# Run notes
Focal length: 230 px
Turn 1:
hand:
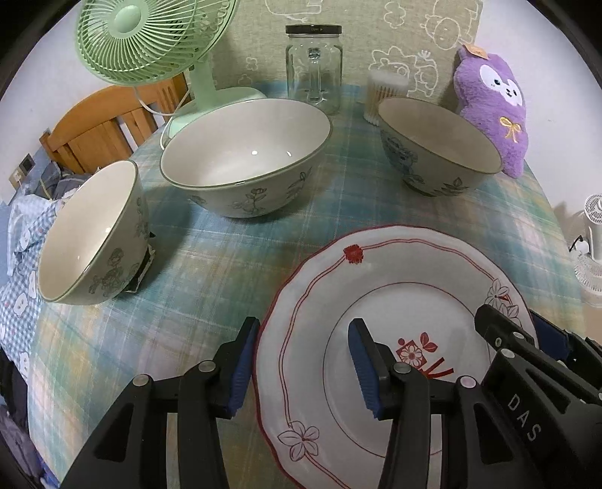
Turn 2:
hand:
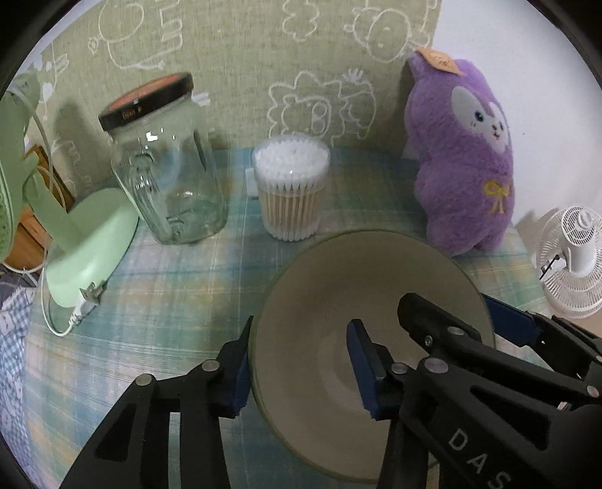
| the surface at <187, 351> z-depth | 5.8 inches |
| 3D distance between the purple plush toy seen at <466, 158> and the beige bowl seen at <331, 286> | 6.4 inches |
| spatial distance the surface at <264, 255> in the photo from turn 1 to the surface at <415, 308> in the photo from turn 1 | 4.4 inches |
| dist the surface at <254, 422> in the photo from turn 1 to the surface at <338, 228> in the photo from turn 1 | 6.0 inches |
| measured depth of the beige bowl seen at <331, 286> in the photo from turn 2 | 4.7 inches |
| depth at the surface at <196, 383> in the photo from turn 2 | 2.6 inches |
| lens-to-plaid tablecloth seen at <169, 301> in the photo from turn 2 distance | 6.6 inches |
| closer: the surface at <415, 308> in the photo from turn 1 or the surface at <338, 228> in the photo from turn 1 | the surface at <415, 308> in the photo from turn 1 |
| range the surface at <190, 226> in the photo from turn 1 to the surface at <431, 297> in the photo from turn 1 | 8.0 inches |
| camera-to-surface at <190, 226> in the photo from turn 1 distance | 7.4 inches |
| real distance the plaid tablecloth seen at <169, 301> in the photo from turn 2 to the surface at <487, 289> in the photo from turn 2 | 11.8 inches |
